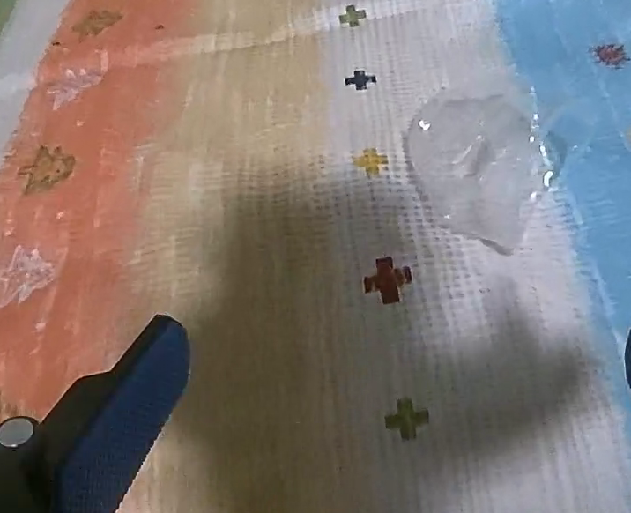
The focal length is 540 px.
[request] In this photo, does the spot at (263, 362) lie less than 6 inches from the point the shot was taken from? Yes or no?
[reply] no
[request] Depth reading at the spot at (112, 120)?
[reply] 11.9 inches
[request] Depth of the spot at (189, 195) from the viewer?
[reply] 10.4 inches
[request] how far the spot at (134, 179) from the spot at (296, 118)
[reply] 3.7 inches
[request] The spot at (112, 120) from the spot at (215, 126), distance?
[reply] 2.9 inches
